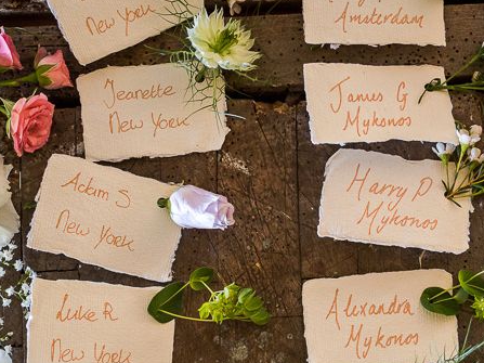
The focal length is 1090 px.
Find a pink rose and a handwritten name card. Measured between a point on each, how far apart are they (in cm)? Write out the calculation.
Pink rose: pixel (30, 124), depth ≈ 61.2 cm
Handwritten name card: pixel (375, 104), depth ≈ 63.5 cm
Difference in the image plane ≈ 19.5 cm
Depth difference = 63.5 − 61.2 = 2.3 cm
Straight-line distance = √(difference in the image plane² + depth difference²) = √(19.5² + 2.3²) = 19.6 cm
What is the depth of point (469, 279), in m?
0.628
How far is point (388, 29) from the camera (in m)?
0.639
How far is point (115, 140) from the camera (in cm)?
63.0
